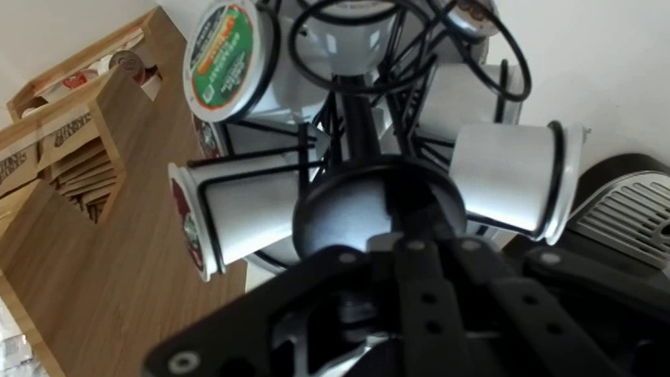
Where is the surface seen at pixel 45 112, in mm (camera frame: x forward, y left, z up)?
(361, 220, 58)

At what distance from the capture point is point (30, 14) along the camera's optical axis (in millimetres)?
445

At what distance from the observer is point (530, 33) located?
19.51 inches

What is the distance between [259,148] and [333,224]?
2.12 inches

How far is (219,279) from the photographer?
14.18 inches

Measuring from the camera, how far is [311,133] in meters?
0.202

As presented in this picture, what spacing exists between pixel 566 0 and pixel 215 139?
0.423m

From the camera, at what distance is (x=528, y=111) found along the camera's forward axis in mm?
557

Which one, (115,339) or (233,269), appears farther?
(233,269)

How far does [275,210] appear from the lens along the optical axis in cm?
19.3

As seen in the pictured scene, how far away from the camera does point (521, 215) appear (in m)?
0.187

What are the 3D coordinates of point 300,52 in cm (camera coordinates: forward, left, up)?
(17.6, 1.3, 5.0)

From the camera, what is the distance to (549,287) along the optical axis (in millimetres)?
116

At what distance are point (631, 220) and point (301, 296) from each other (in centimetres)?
65.6

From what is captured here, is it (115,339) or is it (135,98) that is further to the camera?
(135,98)

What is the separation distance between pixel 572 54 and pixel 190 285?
17.65 inches

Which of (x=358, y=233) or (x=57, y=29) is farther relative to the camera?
(x=57, y=29)
